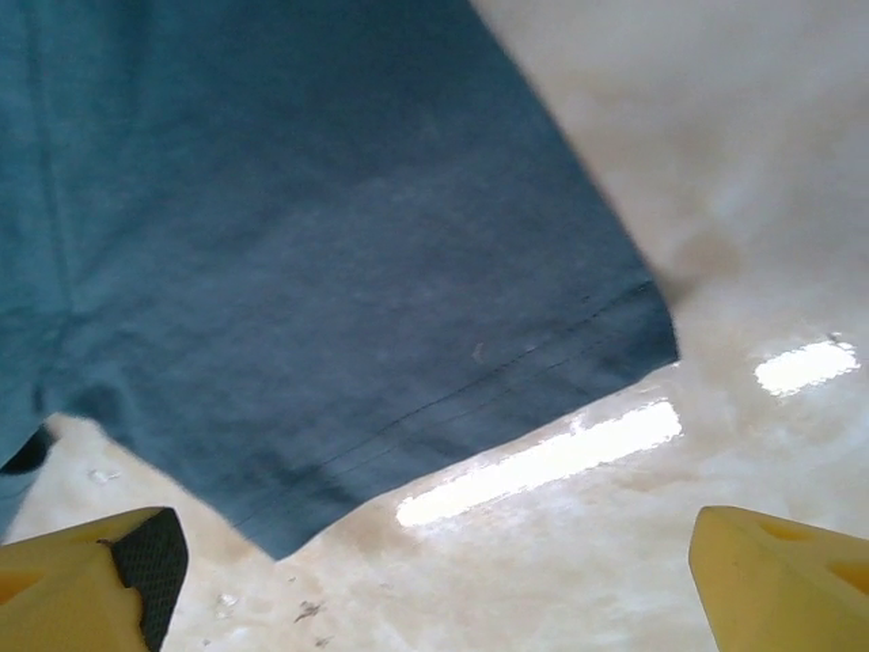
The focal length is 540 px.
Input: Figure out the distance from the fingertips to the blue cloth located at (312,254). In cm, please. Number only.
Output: 8.9
